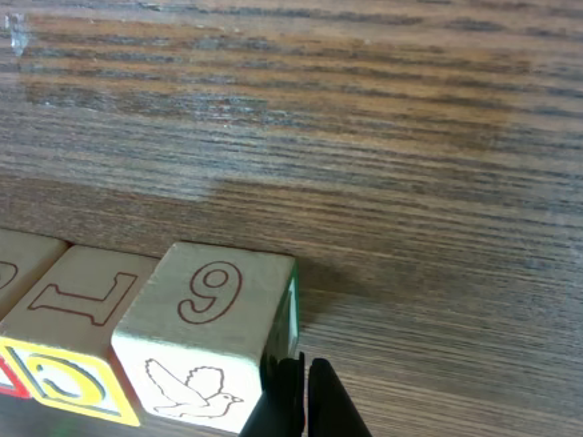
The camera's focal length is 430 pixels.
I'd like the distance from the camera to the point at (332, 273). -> 9.9 centimetres
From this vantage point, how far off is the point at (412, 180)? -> 8.0 centimetres
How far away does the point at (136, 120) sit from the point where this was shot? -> 8.6 centimetres
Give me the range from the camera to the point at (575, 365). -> 9.9 centimetres
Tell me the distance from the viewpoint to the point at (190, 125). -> 8.4 centimetres
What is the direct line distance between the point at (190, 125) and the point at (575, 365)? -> 10.3 centimetres
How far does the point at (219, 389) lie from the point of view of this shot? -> 8.6 centimetres
